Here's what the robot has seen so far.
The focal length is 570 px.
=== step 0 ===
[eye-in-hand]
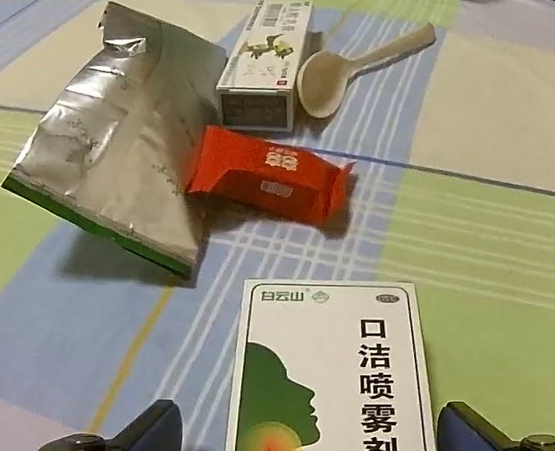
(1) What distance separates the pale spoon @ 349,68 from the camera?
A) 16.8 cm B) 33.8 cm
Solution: B
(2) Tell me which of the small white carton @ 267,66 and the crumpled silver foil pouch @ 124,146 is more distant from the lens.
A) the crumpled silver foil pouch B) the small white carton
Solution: B
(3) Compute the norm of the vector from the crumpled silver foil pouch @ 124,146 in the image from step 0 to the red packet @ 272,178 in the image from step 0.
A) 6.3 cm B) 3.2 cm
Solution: A
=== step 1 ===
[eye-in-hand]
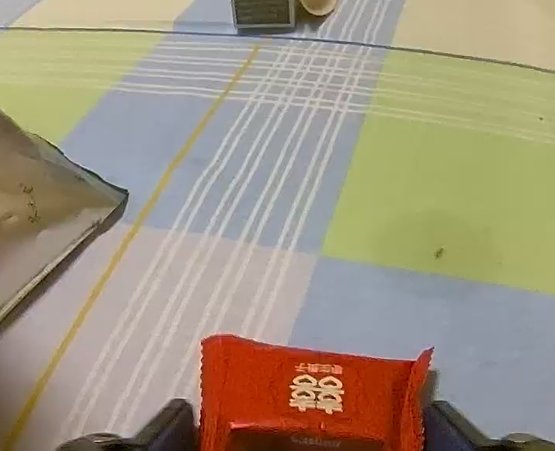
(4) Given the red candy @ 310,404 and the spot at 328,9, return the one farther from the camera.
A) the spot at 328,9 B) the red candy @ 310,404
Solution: A
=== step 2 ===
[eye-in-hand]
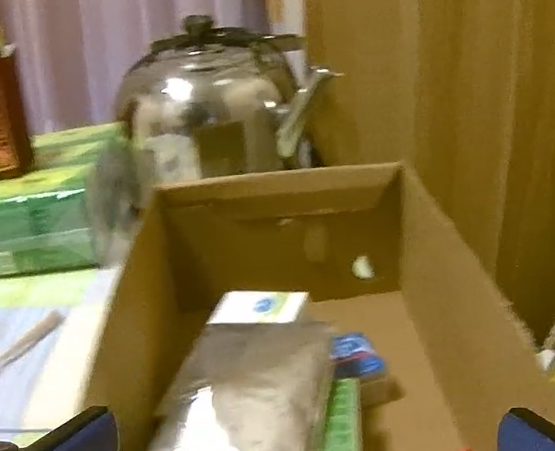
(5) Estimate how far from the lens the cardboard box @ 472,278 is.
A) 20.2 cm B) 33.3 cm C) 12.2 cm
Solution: B
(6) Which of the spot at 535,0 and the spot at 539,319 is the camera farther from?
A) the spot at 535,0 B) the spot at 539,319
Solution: B
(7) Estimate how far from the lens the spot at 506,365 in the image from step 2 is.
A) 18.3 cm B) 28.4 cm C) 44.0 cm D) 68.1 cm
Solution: B
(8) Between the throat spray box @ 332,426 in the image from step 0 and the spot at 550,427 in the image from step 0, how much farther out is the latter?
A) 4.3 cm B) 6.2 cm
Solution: A
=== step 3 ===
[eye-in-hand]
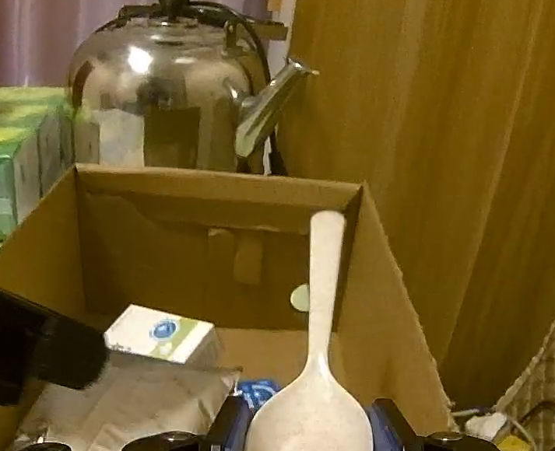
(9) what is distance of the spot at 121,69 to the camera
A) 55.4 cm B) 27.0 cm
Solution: A
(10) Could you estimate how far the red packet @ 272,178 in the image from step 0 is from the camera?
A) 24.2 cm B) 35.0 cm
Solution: A
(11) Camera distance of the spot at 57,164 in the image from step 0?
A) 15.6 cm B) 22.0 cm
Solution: B
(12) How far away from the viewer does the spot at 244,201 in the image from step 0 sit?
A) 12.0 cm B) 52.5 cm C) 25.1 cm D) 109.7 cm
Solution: C
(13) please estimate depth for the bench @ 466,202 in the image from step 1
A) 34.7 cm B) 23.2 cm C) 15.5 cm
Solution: B
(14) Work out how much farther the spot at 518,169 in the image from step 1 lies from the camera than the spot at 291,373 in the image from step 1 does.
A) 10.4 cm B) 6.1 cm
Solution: A
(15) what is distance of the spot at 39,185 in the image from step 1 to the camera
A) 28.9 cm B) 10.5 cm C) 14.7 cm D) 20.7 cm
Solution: D
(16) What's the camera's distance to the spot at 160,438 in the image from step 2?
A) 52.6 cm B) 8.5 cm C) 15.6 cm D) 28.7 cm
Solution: D
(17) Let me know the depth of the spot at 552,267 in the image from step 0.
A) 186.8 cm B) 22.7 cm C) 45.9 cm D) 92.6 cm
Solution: B
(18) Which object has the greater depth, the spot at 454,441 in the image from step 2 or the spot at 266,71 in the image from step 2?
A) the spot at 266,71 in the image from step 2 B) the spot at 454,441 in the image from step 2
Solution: A
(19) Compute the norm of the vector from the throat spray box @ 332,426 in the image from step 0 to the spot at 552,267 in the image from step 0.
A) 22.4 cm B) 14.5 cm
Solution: B
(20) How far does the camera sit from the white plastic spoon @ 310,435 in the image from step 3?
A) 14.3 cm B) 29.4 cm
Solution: A
